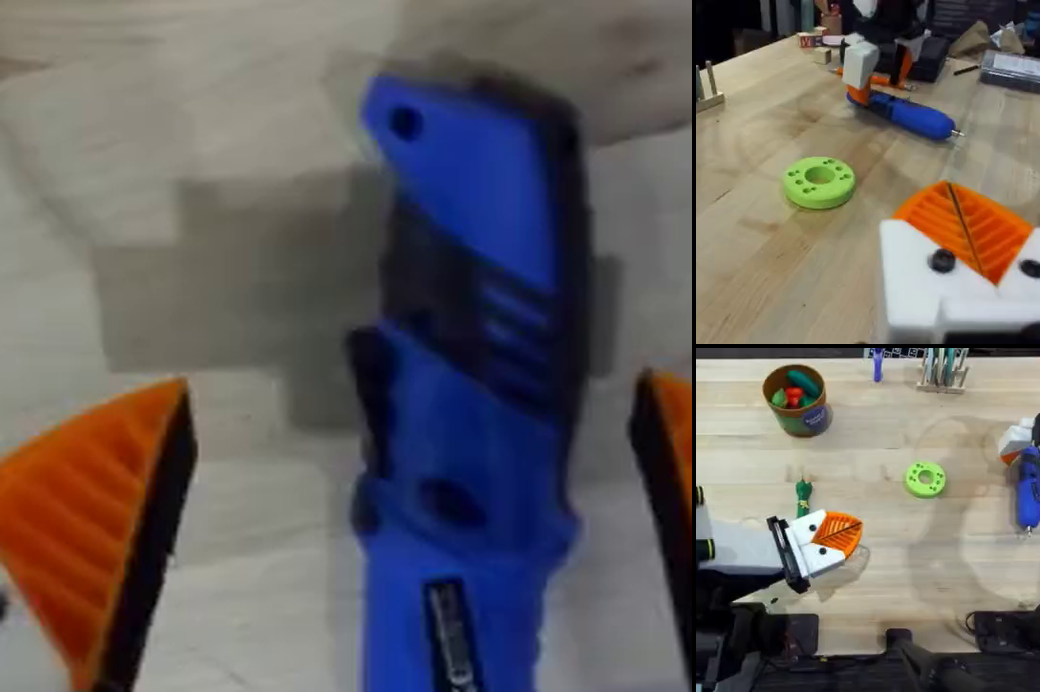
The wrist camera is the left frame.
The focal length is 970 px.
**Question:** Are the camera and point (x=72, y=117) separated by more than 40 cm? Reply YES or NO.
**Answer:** NO

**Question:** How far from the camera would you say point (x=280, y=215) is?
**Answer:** It's 23.1 cm away.

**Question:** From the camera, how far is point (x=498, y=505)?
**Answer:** Depth: 21.6 cm.

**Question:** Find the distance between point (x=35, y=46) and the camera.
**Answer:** Its depth is about 21.7 cm.

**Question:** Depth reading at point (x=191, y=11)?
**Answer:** It's roughly 21.3 cm from the lens.

